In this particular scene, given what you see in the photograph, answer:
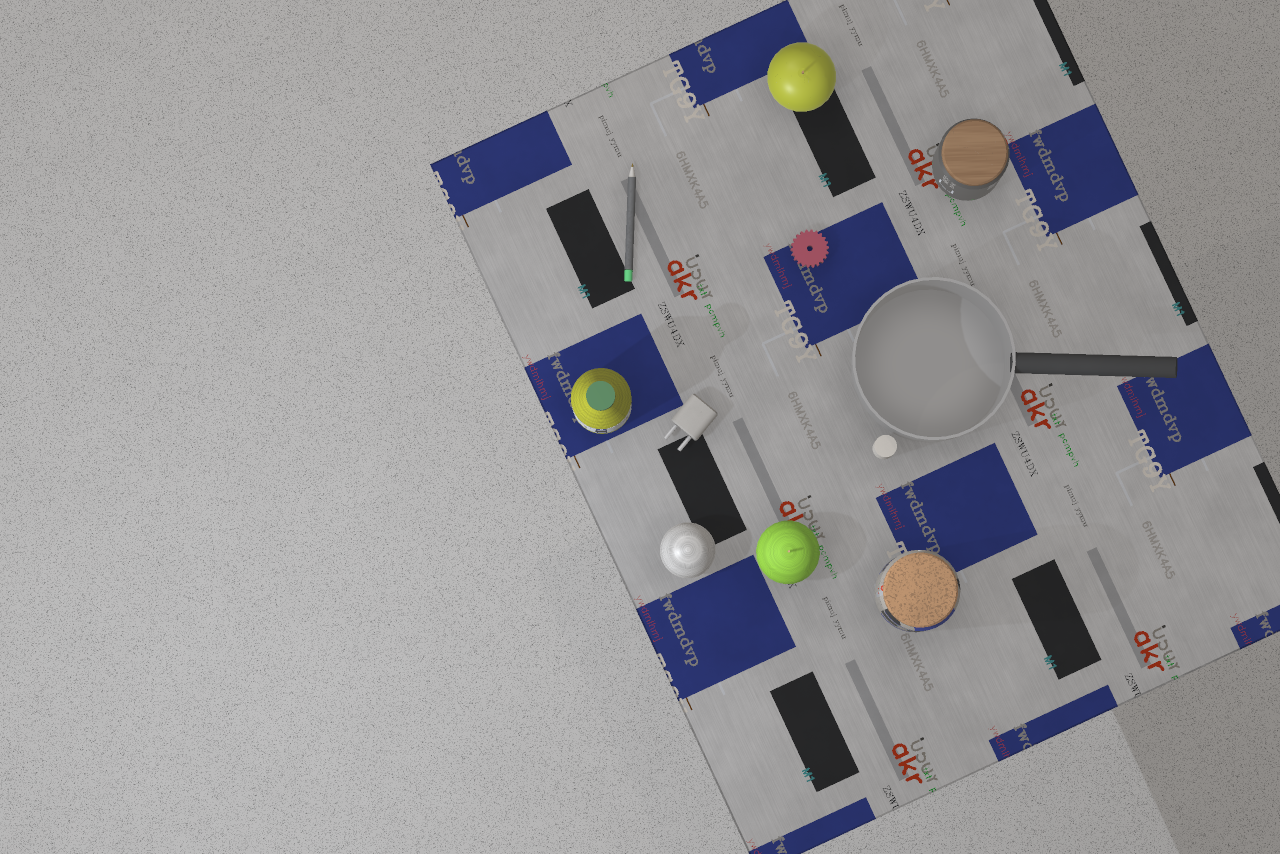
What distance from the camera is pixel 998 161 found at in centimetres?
504.6

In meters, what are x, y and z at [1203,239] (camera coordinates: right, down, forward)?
(0.676, -0.225, 5.864)

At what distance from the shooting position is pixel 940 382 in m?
5.169

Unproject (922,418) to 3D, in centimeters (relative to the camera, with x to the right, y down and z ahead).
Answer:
(29.9, -0.9, 516.7)

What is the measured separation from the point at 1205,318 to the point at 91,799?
1451mm

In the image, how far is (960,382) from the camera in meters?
5.169

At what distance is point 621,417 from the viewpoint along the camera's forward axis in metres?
5.064

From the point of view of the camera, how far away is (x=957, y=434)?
5075 mm

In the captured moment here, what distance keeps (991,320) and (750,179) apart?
296mm

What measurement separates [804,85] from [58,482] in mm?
1209

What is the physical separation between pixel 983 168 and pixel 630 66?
924mm

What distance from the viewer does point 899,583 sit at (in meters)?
5.031

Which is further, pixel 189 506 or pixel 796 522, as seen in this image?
pixel 189 506

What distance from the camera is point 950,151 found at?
5.046m

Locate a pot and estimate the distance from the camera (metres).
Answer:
(955, 360), 5.171 metres

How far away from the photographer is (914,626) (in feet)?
16.503

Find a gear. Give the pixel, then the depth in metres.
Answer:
(809, 255), 5.169 metres
